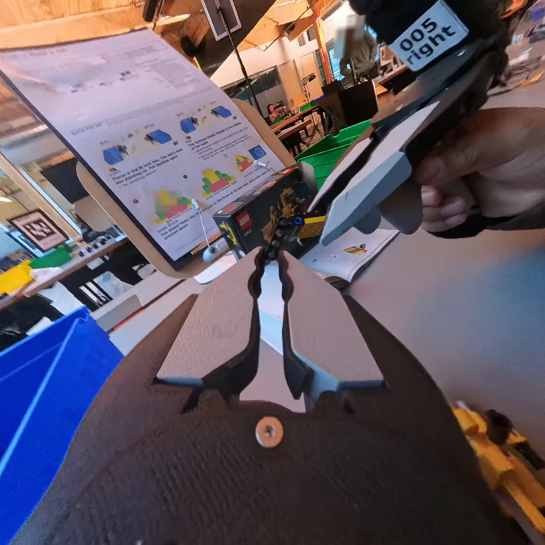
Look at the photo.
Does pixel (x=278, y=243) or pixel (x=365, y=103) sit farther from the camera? pixel (x=365, y=103)
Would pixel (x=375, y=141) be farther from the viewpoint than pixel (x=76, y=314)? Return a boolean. false
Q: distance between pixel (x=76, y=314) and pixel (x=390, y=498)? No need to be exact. 35 cm
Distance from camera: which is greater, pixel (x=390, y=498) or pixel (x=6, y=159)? pixel (x=6, y=159)
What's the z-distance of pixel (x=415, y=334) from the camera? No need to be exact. 20 cm
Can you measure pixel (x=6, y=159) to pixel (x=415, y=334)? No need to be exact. 664 cm
